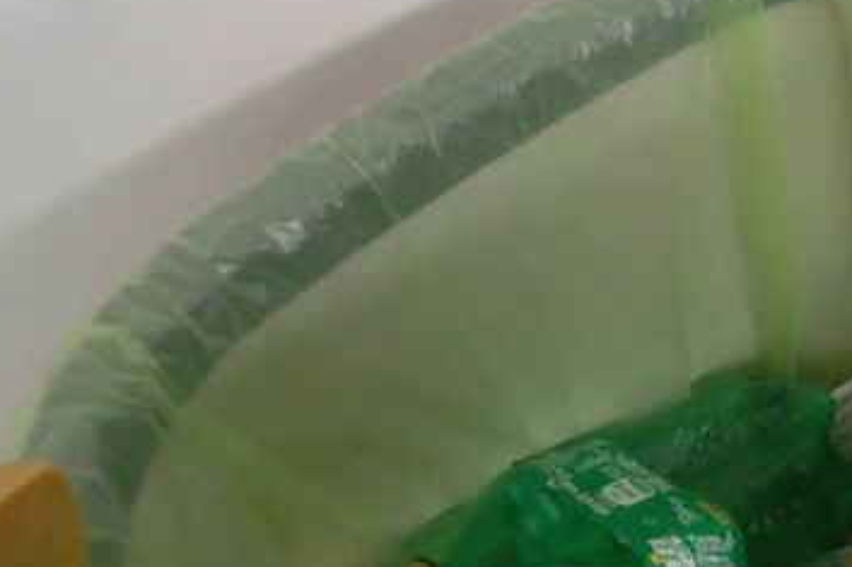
**Considering the light green bag @ column 351, row 377 and the crushed green bottle, which is farther from the gripper's fingertip position?
A: the light green bag B: the crushed green bottle**
B

**In image coordinates, must the bin @ column 469, row 97 move up or down to reach the crushed green bottle?
A: down B: up**
A

**To get to the bin @ column 469, row 97 in this view, which way must the crushed green bottle slide, left or right?
A: right B: left**
B

